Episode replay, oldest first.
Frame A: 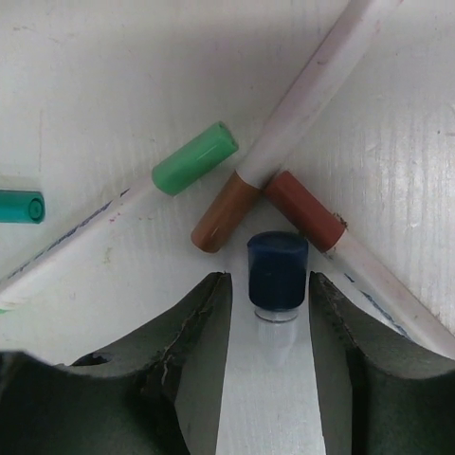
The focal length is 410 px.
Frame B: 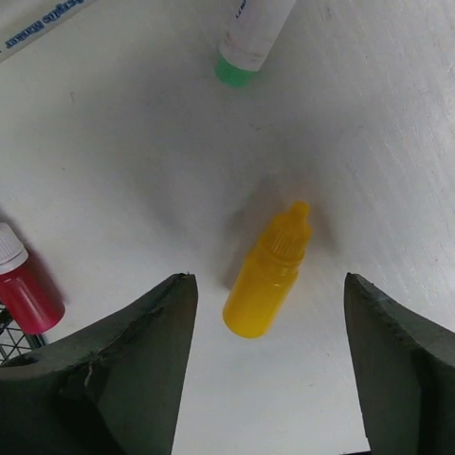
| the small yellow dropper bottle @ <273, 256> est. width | 20 mm |
